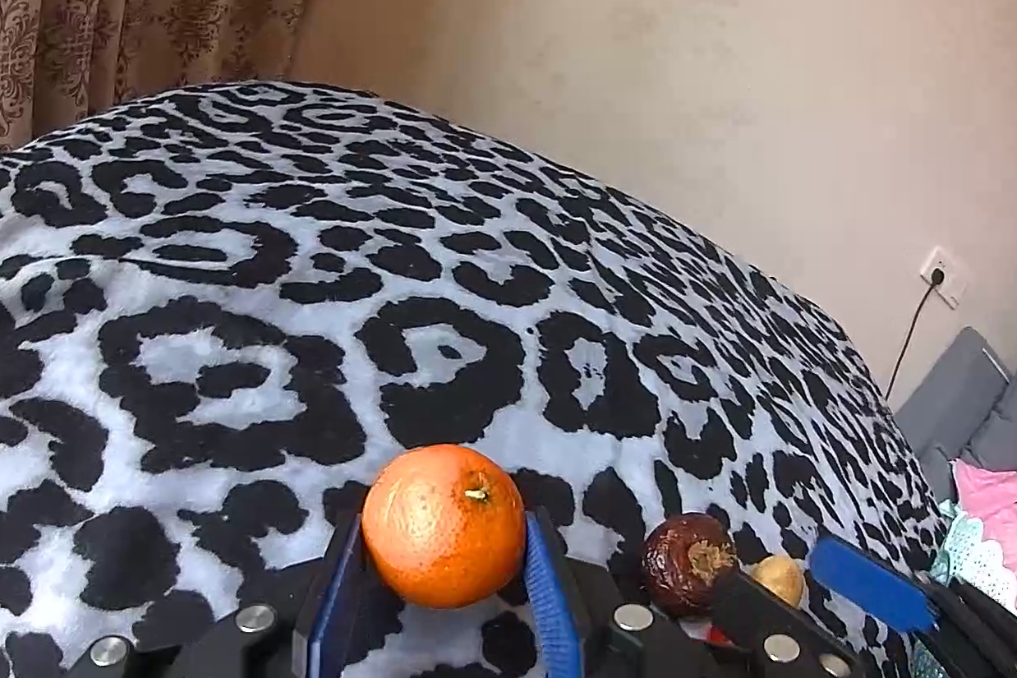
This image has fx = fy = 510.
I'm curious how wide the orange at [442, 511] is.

The real-world width of the orange at [442, 511] is close to 3.7cm.

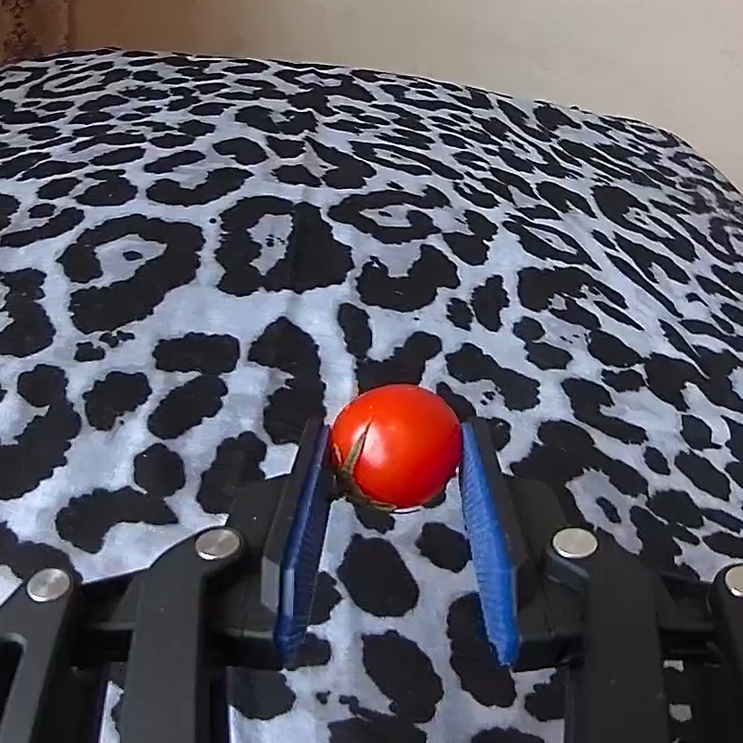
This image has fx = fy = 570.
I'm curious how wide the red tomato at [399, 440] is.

The real-world width of the red tomato at [399, 440] is close to 2.6cm.

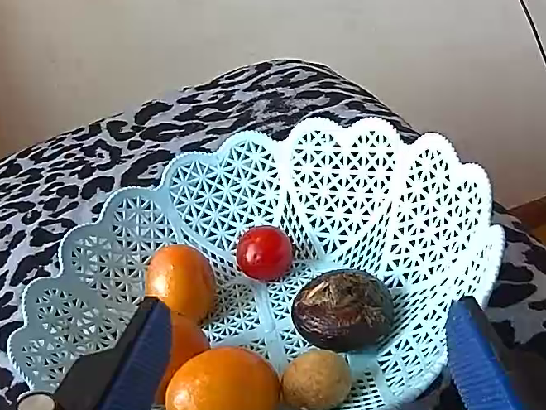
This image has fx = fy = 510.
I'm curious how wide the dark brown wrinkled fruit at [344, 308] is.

The real-world width of the dark brown wrinkled fruit at [344, 308] is close to 4.2cm.

